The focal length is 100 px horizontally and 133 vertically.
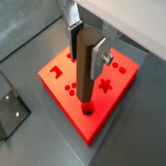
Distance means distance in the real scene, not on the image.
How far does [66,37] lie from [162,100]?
1.408 feet

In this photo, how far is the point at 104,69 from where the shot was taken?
1.022 ft

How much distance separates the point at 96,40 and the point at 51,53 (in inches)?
14.39

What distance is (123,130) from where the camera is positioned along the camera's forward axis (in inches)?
9.04

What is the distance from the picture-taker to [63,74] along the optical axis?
31.9 centimetres

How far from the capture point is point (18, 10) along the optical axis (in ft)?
1.649

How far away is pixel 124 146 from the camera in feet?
0.659

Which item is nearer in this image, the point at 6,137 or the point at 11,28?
the point at 6,137

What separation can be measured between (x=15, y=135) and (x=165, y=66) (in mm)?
446

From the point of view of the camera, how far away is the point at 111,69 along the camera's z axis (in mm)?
311

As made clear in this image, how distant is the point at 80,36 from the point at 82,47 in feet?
0.035

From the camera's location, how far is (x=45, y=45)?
0.486 meters

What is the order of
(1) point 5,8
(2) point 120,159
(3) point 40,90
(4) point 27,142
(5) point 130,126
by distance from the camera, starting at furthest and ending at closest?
(1) point 5,8
(3) point 40,90
(4) point 27,142
(5) point 130,126
(2) point 120,159

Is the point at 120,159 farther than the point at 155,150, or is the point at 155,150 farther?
the point at 120,159

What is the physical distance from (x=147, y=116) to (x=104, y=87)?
4.44 inches

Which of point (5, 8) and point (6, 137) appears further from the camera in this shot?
point (5, 8)

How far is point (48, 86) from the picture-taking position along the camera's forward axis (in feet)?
0.992

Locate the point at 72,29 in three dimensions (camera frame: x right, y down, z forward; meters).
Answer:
(-0.012, -0.052, 0.132)

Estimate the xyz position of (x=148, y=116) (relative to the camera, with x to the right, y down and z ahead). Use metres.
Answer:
(0.139, 0.052, 0.206)

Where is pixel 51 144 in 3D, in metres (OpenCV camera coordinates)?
(-0.081, 0.125, 0.271)

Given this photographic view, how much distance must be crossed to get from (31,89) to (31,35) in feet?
0.874

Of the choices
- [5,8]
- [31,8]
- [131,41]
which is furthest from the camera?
[31,8]

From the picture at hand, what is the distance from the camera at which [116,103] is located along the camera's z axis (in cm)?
28.4
